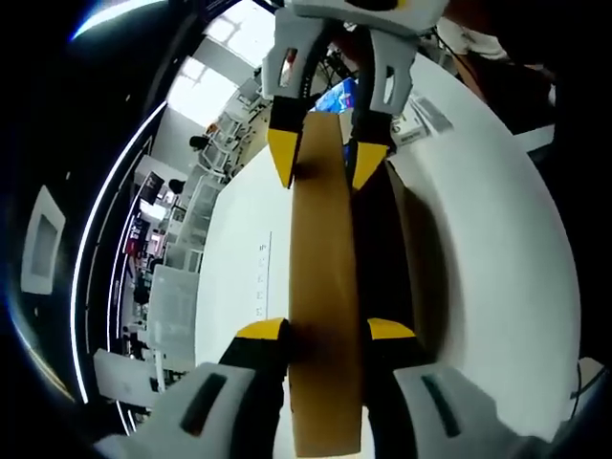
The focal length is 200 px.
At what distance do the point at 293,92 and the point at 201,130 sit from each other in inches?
225.62

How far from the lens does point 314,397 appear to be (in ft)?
0.266

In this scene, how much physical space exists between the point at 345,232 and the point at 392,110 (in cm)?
9.3

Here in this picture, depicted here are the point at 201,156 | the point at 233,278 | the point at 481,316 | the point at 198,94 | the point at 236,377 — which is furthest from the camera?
the point at 198,94

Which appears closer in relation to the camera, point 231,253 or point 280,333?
point 280,333

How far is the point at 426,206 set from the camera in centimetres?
27.0

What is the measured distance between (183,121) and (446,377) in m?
5.958

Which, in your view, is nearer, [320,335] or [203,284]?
[320,335]

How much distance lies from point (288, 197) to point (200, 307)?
0.664m

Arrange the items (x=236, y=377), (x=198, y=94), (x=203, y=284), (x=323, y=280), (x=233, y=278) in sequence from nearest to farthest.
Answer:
(x=236, y=377) < (x=323, y=280) < (x=233, y=278) < (x=203, y=284) < (x=198, y=94)

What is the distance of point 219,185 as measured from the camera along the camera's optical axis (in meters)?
1.125

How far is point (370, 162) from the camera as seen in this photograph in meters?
0.144

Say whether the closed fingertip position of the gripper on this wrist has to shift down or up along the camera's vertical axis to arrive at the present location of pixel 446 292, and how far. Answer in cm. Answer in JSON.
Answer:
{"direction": "down", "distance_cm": 2.7}

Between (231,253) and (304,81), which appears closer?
(304,81)

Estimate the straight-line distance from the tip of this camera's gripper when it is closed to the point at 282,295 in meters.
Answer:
0.312

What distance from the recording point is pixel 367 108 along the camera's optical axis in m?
0.118

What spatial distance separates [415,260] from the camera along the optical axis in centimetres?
25.8

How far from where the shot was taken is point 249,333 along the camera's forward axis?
0.091 metres

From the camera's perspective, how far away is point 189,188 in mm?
2600

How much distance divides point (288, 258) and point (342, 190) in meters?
0.325

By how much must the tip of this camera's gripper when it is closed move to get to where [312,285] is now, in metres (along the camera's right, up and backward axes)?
(-0.002, 0.020, 0.012)

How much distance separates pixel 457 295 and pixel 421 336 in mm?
70

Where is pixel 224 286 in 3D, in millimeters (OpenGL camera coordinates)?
(-331, -189, -626)

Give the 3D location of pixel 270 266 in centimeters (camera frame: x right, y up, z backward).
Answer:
(-12.1, -8.4, -47.8)

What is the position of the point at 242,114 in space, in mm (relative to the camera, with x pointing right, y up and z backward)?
(-1796, 2725, -3863)

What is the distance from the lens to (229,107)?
11.970ft

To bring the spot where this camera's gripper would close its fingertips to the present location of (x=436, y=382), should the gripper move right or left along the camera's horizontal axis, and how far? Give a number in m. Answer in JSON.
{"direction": "right", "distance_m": 0.042}
